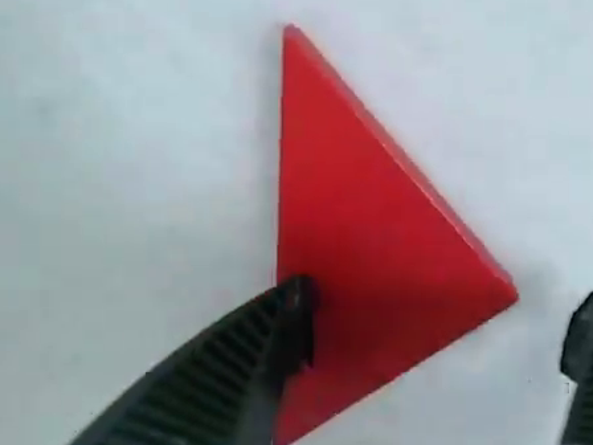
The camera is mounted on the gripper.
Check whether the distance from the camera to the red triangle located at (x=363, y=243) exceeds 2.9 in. yes
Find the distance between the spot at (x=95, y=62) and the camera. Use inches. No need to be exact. 4 in
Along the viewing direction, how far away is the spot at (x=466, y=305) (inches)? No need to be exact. 5 in
